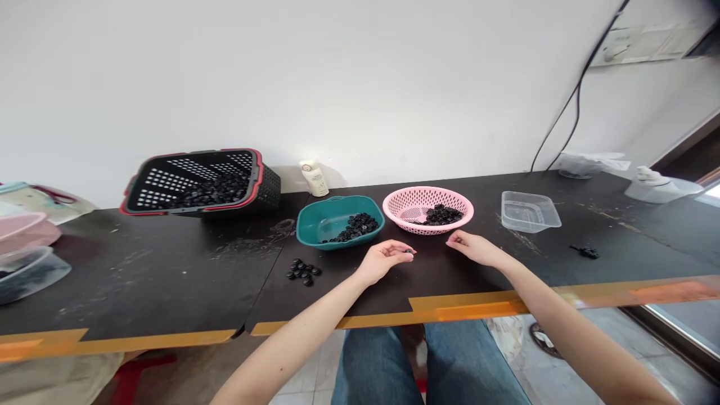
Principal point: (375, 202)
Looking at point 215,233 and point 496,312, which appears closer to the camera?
point 496,312

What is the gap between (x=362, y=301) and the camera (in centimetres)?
34.7

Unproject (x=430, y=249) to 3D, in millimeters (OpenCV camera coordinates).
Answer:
(141, 161, 458)

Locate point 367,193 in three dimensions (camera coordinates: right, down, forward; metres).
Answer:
(-0.038, -0.057, 0.825)

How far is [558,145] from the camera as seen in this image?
0.68m

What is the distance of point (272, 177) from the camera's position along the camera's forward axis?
0.63 metres

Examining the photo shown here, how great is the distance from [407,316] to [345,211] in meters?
0.37

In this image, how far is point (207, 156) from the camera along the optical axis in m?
0.56

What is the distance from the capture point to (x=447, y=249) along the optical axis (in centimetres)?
45.6

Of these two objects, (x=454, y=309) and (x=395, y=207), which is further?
(x=395, y=207)

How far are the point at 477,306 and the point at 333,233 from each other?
37.9 cm

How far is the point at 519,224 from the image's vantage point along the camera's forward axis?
482 millimetres

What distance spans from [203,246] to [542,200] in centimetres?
100.6

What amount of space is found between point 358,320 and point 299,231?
0.862 feet

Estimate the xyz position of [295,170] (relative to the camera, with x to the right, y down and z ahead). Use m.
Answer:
(-0.332, -0.178, 0.744)

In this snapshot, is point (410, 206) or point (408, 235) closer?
point (408, 235)

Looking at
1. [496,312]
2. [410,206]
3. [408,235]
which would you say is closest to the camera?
[496,312]

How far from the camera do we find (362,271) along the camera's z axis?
0.33 metres

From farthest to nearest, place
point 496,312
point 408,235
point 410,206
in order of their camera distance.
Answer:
point 410,206 → point 408,235 → point 496,312

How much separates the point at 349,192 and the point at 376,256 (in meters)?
0.49

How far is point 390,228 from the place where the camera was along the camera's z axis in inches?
22.89

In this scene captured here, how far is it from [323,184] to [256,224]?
28.7 cm

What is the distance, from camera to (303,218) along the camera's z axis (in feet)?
1.57
